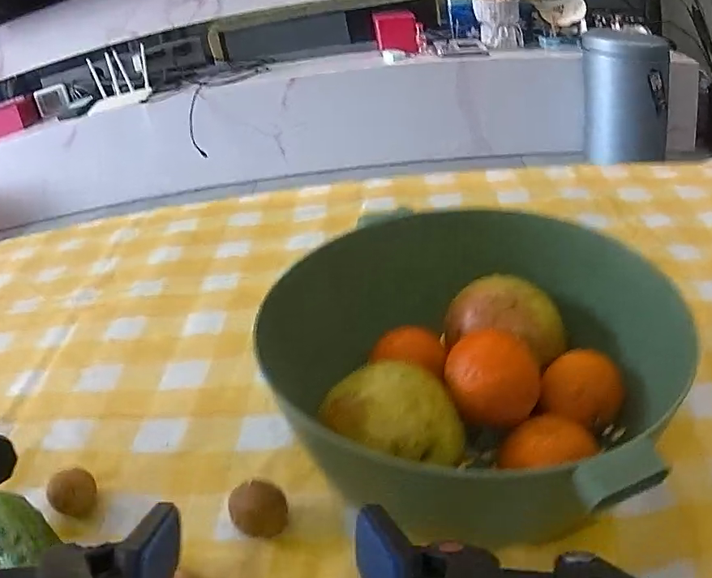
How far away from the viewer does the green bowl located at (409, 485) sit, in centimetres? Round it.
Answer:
19
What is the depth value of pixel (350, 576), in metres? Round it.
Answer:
0.23
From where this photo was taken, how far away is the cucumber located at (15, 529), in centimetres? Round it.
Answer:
22
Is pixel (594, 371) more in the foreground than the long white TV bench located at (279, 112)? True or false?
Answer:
true
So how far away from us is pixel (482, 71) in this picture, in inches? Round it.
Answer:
64
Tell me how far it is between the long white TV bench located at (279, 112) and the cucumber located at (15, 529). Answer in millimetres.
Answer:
1579
